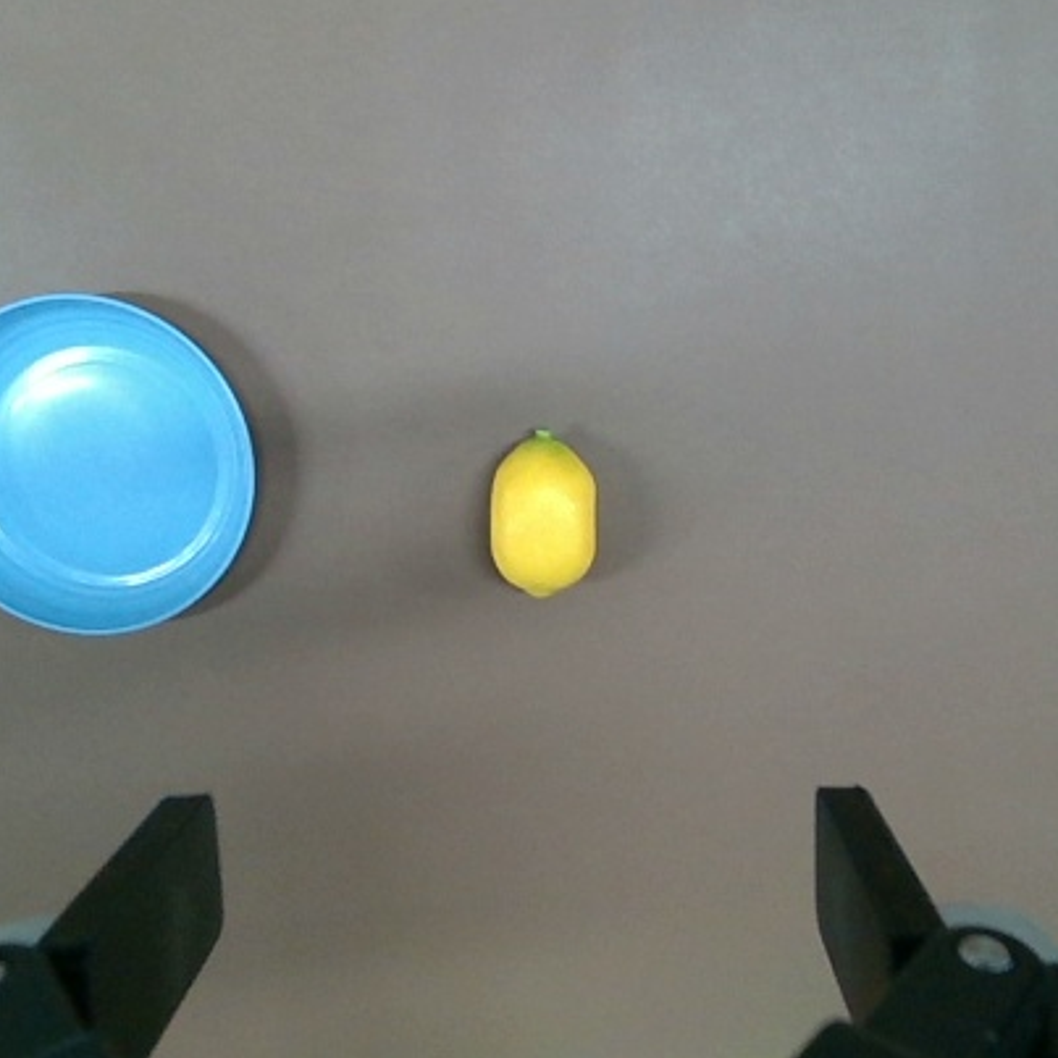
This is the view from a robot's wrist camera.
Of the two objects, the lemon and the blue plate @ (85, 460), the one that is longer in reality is the blue plate.
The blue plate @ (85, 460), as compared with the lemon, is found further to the left in the image.
